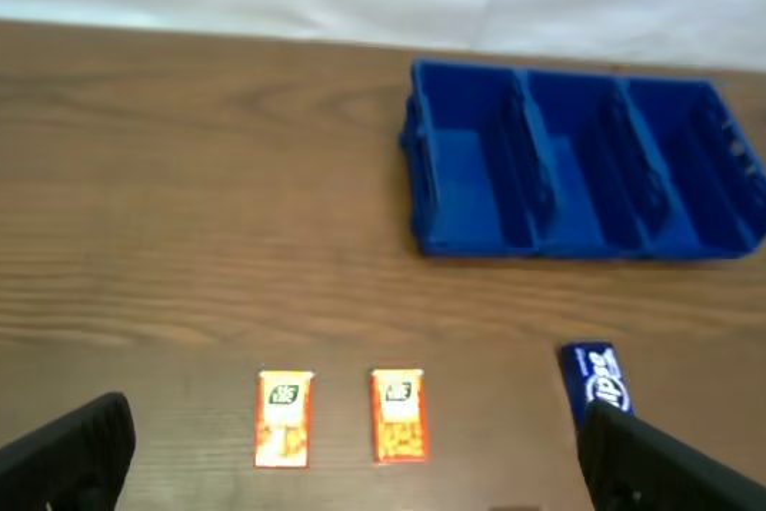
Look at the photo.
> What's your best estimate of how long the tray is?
I make the tray about 30.0 centimeters.
